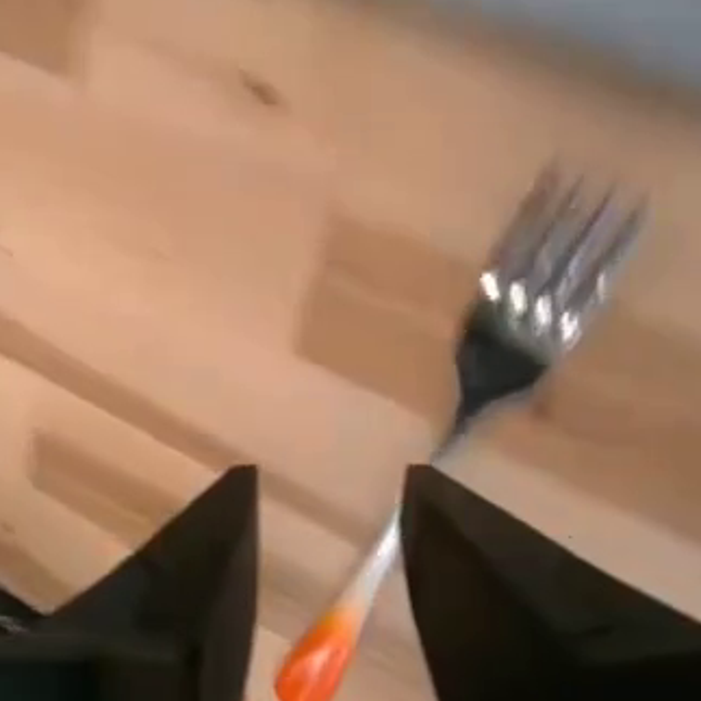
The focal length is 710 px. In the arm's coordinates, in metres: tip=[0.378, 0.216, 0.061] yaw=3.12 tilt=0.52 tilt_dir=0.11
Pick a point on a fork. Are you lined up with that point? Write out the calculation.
Fork: at (515, 339)
Going straight down, the gripper lands at: (453, 362)
Error right in the picture ~ 0.012 m
Error up in the picture ~ 0.007 m
Picture right, in the arm's axes = (cos(yaw), sin(yaw)) = (cos(3.12), sin(3.12)) = (-1.000, 0.022)
Picture up, in the arm's axes = (-sin(yaw), cos(yaw)) = (-0.022, -1.000)
Move = error right * picture right + error up * picture up = 0.012 * (-1.000, 0.022) + 0.007 * (-0.022, -1.000) = (-0.012, -0.007) m
Goal = tip + move = (0.378, 0.216) + (-0.012, -0.007) = (0.366, 0.209) m
Length of the move = sqrt((-0.012)**2 + (-0.007)**2) = 0.014 m
Lined up (within 0.02 m)? 0.014 < 0.02, so yes
